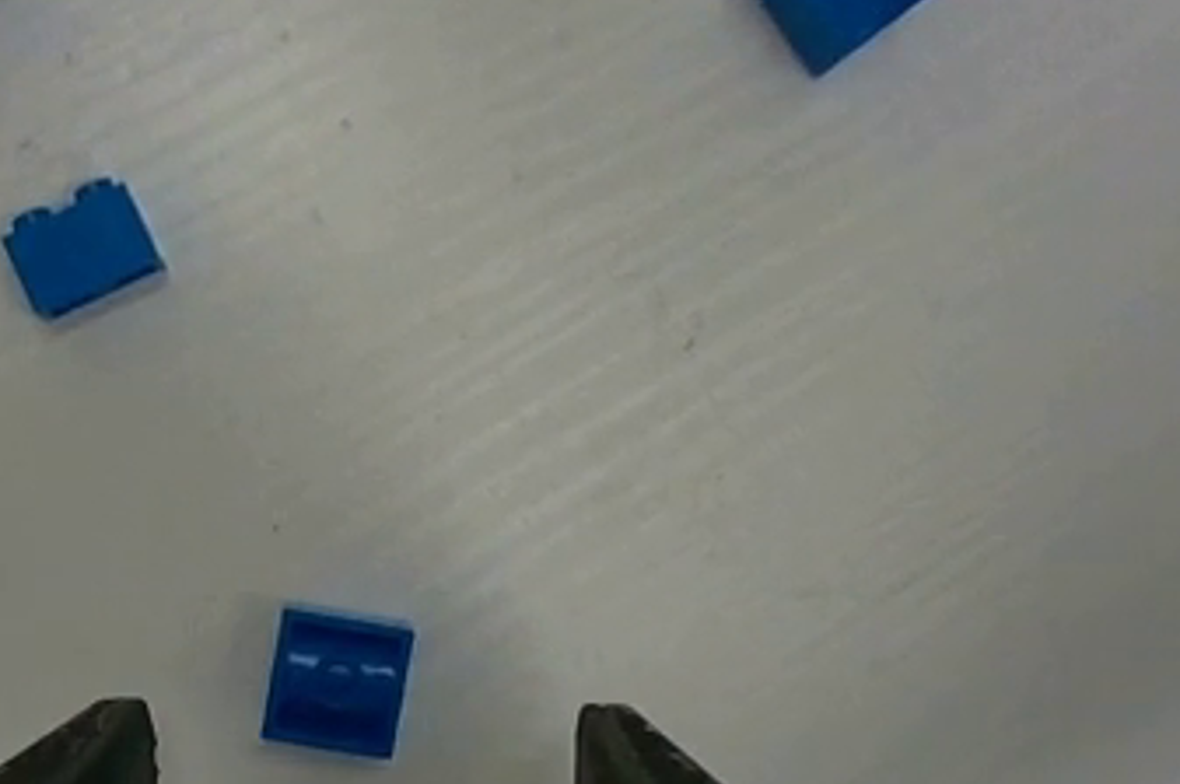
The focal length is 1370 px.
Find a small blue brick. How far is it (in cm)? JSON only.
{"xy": [337, 666], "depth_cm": 16.2}
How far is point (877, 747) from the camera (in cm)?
17.5
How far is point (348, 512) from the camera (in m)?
0.17
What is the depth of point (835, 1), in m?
0.16
